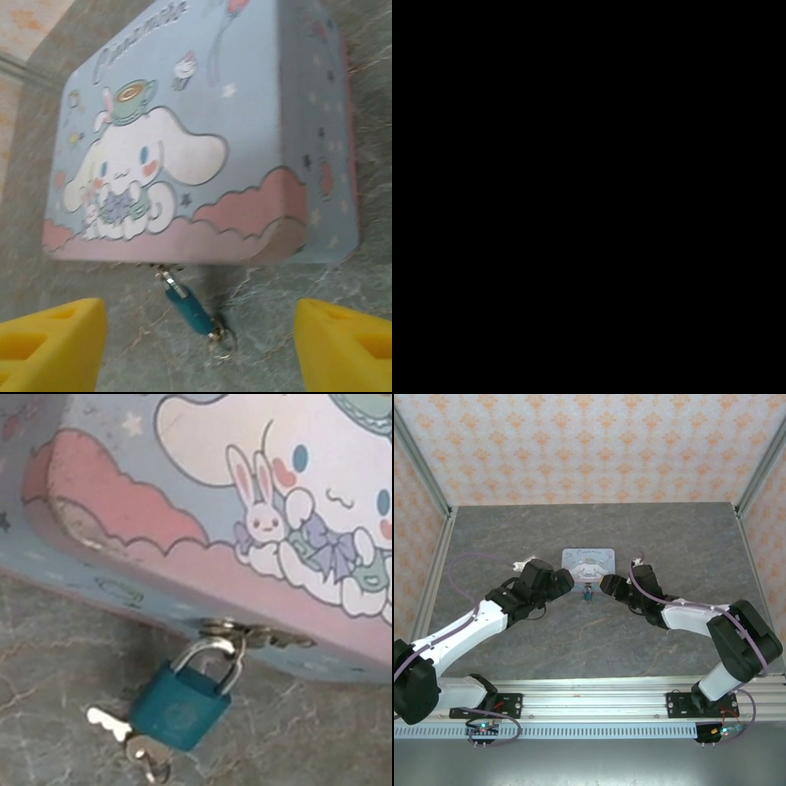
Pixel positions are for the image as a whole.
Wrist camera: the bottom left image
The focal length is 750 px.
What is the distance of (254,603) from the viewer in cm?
19.9

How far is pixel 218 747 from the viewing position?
28.3 centimetres

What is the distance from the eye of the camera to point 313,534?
0.700ft

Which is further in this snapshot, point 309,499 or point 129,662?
point 129,662

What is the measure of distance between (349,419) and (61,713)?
0.128 meters

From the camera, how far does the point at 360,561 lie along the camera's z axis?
0.224 meters

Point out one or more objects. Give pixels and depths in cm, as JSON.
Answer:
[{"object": "pastel tin", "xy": [273, 402], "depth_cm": 20.8}, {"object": "tiny teal padlock", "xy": [184, 701], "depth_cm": 23.9}, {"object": "small silver key", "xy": [131, 741], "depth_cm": 26.0}]

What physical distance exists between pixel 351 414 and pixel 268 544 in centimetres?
5.4

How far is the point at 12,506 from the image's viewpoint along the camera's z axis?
18.0 centimetres

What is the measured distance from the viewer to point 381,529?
23.1 centimetres

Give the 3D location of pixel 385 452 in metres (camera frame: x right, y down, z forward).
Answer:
(0.056, -0.042, 0.234)

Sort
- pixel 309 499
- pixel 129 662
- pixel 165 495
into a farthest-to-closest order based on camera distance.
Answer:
pixel 129 662 → pixel 309 499 → pixel 165 495

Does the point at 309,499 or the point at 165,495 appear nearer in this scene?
the point at 165,495

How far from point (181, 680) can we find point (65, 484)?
0.092m

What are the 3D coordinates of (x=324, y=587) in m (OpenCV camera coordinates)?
(0.035, -0.001, 0.214)

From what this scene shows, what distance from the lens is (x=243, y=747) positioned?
29.0cm

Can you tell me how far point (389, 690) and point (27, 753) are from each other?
0.173 metres

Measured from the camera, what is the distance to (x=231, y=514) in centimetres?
19.6
